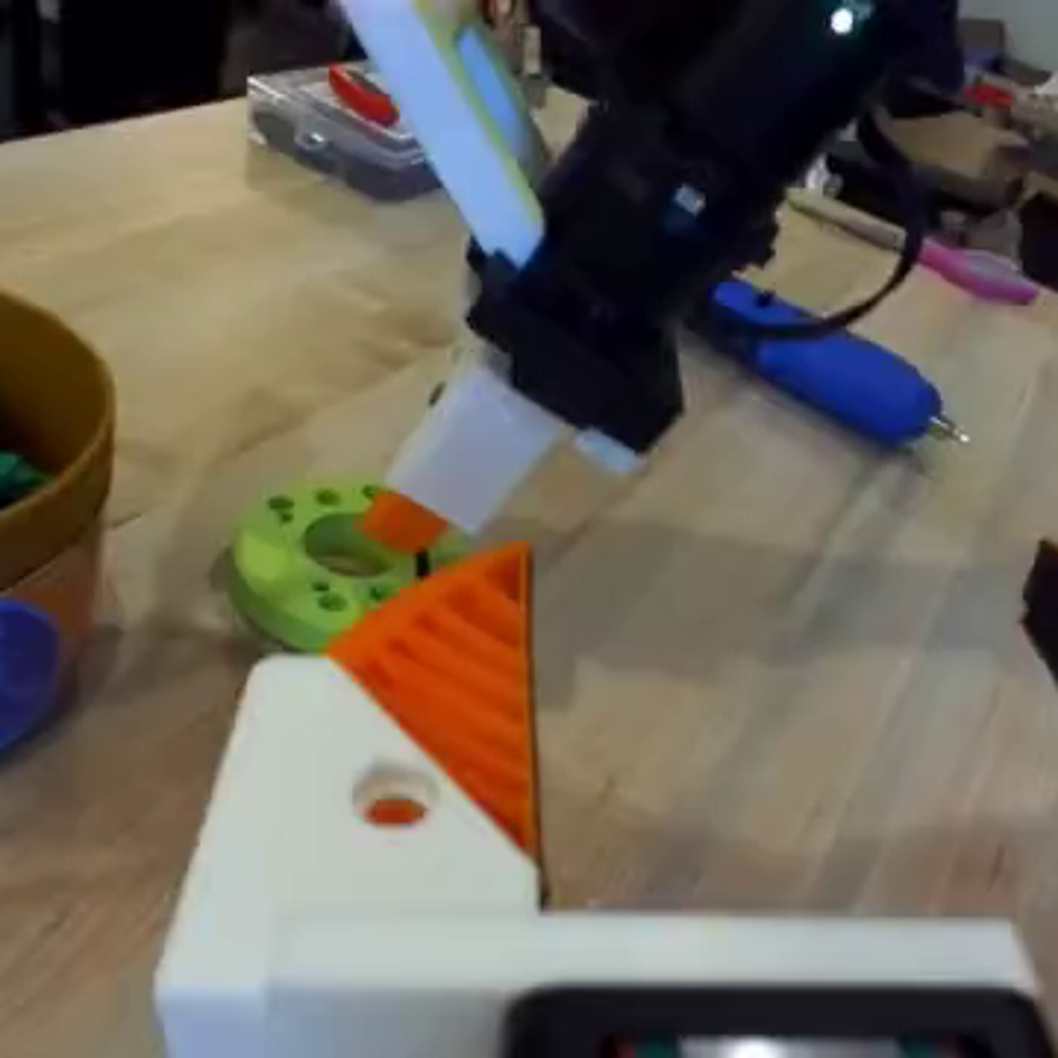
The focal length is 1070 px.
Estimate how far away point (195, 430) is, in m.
0.469
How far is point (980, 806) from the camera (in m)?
0.395
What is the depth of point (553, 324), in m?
0.284
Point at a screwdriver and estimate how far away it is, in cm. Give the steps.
Pixel: (839, 368)
Edge pixels: (812, 408), (852, 336)
Span in the image = sqrt((852 - 812)^2 + (408 - 336)^2) = 82 px
Physical span: about 4.5 cm
Depth = focal length * physical span / span in the image = 1070 * 4.5 / 82 = 58.7 cm
